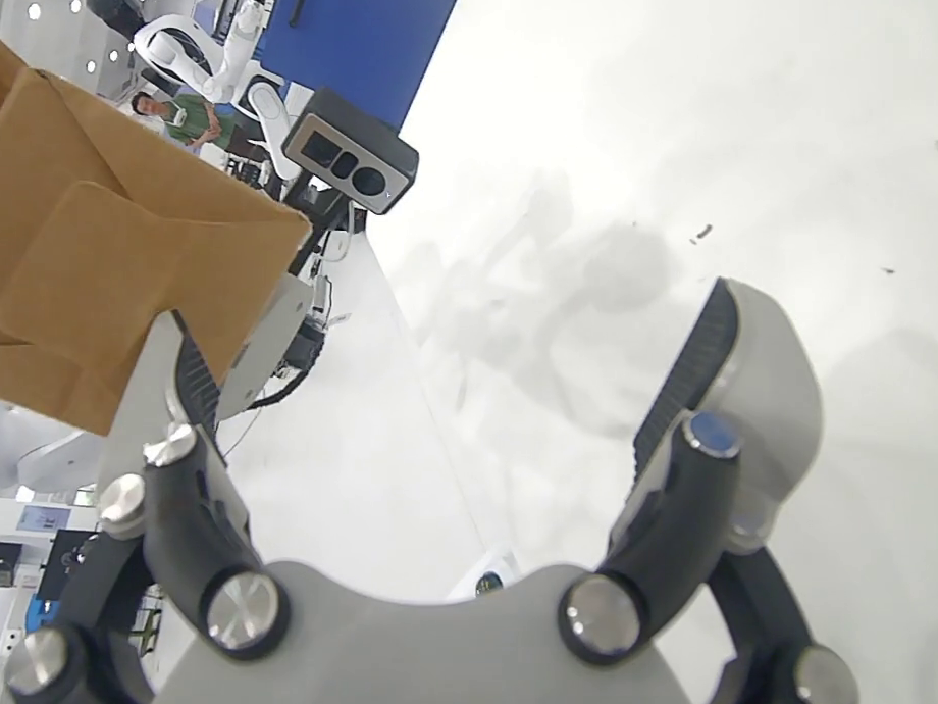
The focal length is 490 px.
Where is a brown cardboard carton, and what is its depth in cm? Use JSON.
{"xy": [80, 223], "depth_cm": 12.1}
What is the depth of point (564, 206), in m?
0.334
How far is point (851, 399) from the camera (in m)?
0.174
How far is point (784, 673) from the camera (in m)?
0.062
